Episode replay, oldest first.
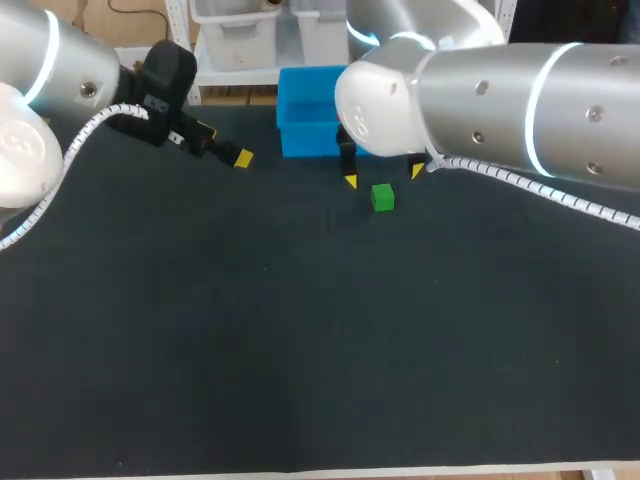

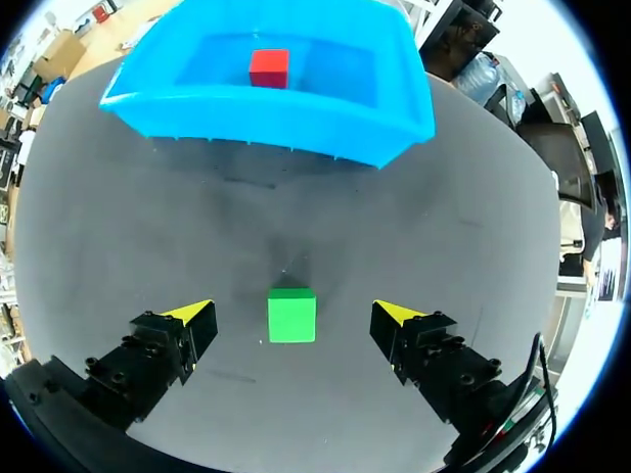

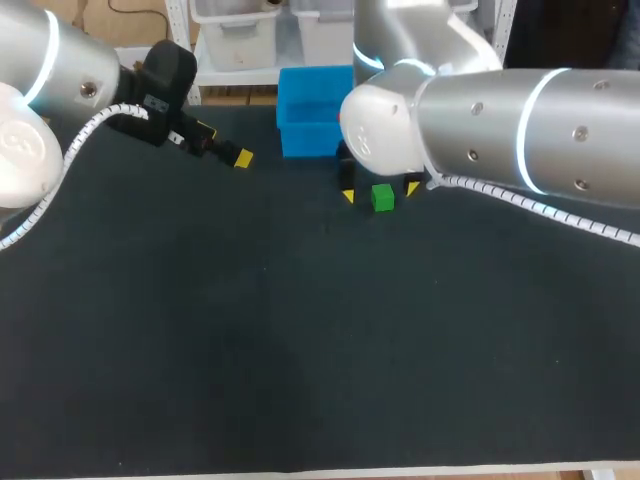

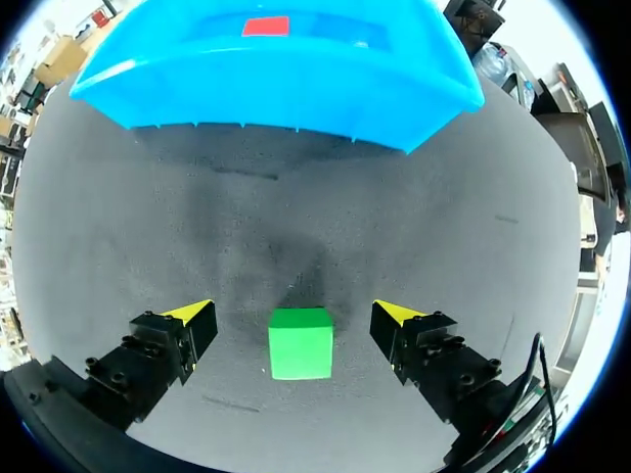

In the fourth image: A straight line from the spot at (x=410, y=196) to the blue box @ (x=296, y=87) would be 8.7 cm long.
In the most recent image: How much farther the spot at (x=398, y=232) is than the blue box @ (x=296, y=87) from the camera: 4.1 cm.
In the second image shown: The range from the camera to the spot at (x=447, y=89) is 18.4 cm.
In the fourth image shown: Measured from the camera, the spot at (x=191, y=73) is 6.1 cm away.
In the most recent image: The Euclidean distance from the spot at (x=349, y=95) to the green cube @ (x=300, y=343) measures 10.8 cm.
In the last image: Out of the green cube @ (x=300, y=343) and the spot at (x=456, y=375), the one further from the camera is the green cube @ (x=300, y=343).
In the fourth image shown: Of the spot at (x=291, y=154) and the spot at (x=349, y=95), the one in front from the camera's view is the spot at (x=349, y=95).
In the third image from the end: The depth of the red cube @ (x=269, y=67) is 12.4 cm.
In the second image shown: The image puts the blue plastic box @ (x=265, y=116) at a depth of 11.0 cm.
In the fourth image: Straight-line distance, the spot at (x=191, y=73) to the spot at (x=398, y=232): 13.3 cm.
